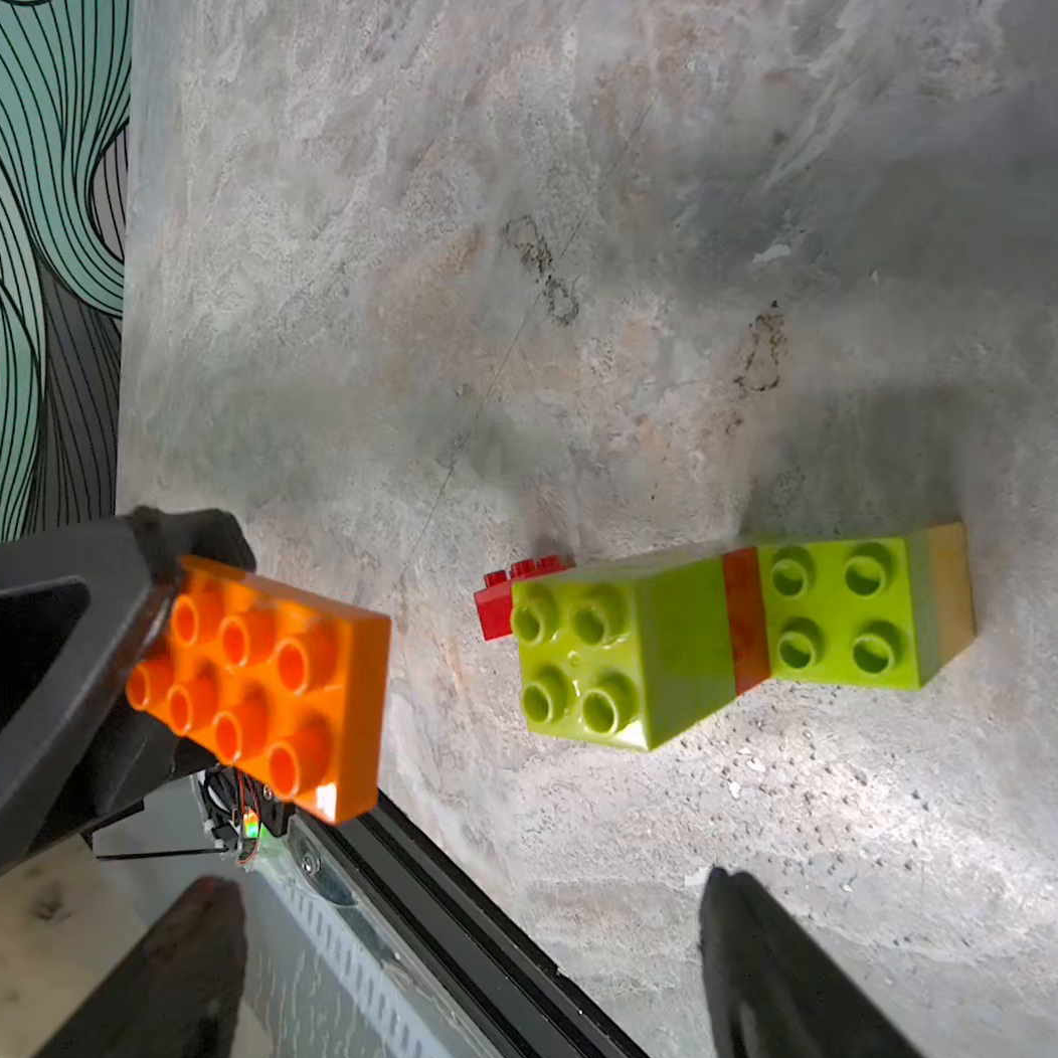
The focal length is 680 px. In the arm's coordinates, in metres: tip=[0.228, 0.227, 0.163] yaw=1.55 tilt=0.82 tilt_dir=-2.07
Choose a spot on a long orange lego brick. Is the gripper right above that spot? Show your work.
Long orange lego brick: pixel (267, 692)
Going straight down, the gripper lands at: (826, 652)
Gap right in the picture ≈ -0.042 m
Gap up in the picture ≈ 0.020 m (measured parallel to the ground, though from here the point appears below the landing spot)
Picture right, in the arm's axes = (cos(yaw), sin(yaw)) = (cos(1.55), sin(1.55)) = (0.021, 1.000)
Picture up, in the arm's axes = (-sin(yaw), cos(yaw)) = (-1.000, 0.021)
Move = gap right * picture right + gap up * picture up = -0.042 * (0.021, 1.000) + 0.020 * (-1.000, 0.021) = (-0.021, -0.042) m
New position = tip + move = (0.228, 0.227) + (-0.021, -0.042) = (0.207, 0.185) m
Length of the move = sqrt((-0.021)^2 + (-0.042)^2) = 0.047 m
Lined up (within 0.02 m)? 0.047 >= 0.02, so no
